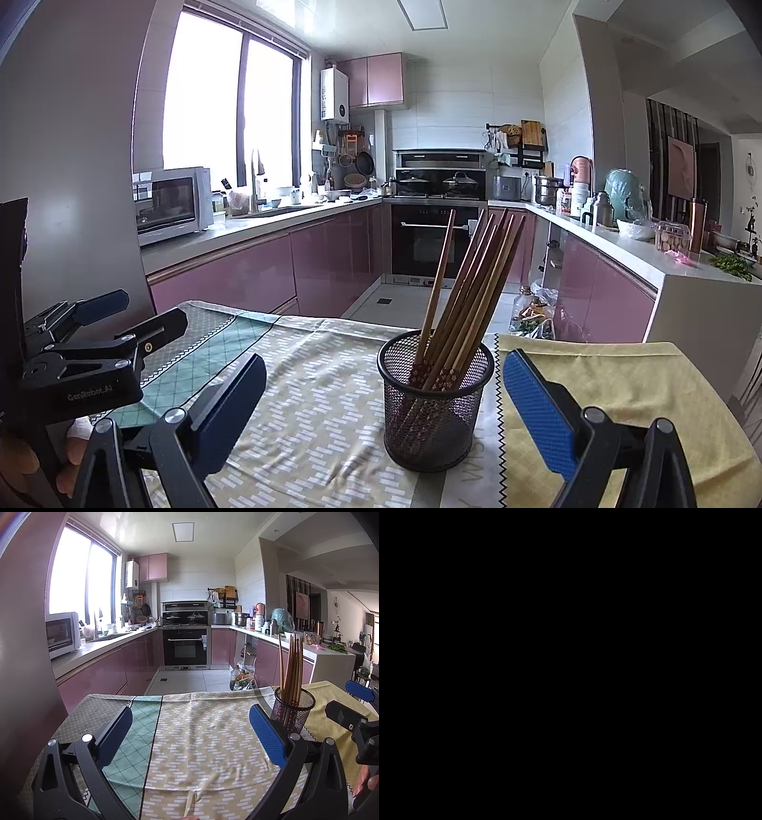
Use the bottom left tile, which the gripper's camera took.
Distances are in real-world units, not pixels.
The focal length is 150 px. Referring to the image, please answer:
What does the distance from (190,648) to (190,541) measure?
6.288 feet

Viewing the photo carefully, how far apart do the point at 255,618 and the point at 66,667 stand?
6.642 ft

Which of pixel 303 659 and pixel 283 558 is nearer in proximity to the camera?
pixel 303 659

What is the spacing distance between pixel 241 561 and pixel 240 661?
1.934m

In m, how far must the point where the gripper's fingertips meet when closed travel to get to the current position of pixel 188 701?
0.267

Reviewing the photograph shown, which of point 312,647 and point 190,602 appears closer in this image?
point 312,647

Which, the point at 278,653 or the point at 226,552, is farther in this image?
the point at 226,552

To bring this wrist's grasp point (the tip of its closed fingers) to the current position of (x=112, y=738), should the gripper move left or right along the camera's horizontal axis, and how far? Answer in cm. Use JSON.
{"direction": "left", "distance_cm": 4.9}

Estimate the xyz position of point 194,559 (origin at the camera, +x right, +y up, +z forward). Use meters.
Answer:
(0.075, 2.189, 2.450)

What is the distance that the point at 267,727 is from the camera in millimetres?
80

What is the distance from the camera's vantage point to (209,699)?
39.0cm

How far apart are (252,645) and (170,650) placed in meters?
1.393

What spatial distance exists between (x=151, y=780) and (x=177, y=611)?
8.948 ft

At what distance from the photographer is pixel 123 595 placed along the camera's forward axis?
2.044 metres

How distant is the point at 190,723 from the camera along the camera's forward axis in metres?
0.307

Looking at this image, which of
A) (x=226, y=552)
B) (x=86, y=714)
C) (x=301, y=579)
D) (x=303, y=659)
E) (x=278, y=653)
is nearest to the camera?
(x=86, y=714)

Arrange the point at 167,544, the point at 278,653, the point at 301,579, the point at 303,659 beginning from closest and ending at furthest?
the point at 303,659, the point at 278,653, the point at 167,544, the point at 301,579

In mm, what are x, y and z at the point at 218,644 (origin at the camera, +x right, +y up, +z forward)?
(491, 359, 2492)

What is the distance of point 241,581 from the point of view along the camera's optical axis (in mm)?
2325

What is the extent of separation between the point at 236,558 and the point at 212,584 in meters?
0.841

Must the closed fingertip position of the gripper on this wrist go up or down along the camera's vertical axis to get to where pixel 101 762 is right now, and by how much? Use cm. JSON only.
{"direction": "down", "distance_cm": 1.8}

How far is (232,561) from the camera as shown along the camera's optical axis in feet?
8.061

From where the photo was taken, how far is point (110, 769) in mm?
176

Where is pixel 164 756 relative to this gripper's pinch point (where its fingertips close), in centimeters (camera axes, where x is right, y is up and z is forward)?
(-4.6, -12.8, 8.9)

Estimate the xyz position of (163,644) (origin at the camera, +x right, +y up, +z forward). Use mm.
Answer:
(-466, 355, 2466)

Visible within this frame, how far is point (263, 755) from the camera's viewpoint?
0.204m

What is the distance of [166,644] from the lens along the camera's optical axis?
2466mm
